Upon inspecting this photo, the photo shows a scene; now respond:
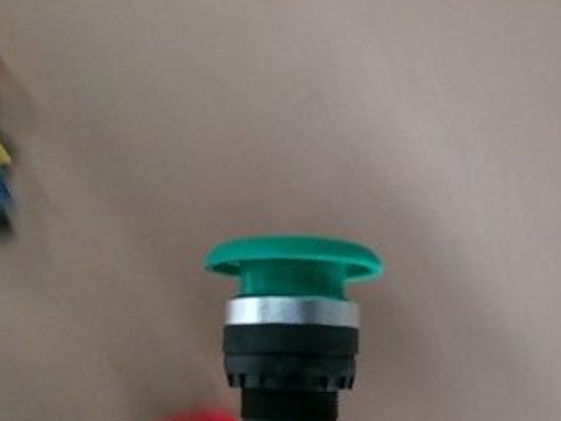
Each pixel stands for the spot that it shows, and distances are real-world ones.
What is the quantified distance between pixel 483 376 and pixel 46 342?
0.636ft

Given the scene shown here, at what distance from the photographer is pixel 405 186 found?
11.55 inches

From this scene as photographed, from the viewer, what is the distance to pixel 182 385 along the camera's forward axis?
0.31m

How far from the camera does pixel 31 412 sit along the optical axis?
0.32 metres

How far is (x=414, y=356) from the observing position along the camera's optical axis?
0.30 m

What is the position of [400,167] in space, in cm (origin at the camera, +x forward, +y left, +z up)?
(29.3, -5.0, 1.8)

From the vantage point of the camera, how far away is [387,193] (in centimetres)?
29.5

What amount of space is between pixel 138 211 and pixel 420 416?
151mm

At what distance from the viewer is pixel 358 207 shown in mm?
296

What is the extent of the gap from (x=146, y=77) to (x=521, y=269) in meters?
0.18

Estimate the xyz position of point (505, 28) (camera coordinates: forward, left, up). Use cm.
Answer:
(28.5, -9.2, 7.4)

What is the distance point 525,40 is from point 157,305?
191 mm

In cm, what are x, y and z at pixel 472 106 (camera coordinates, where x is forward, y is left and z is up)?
(28.8, -7.9, 4.3)

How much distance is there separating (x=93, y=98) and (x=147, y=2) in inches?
1.81

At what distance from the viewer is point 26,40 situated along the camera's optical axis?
312mm

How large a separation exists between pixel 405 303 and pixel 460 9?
4.84 inches

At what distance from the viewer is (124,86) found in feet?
1.01

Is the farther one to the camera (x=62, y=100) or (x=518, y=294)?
(x=62, y=100)

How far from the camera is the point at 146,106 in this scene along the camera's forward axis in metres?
0.31

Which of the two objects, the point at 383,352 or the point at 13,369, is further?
the point at 13,369
